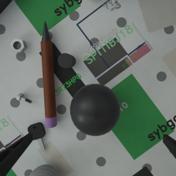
Relative to the hand, does the bolt at <23, 98> fall on the left or right? Tell me briefly. Answer: I'm going with left.
Relative to the hand, does the card fall on the left or right? Tell me briefly. Answer: I'm going with right.
Relative to the hand, does the nut fall on the left or right? Tell me briefly. Answer: I'm going with left.
Relative to the hand, does the cap fall on the left or right? Tell me briefly. Answer: I'm going with left.
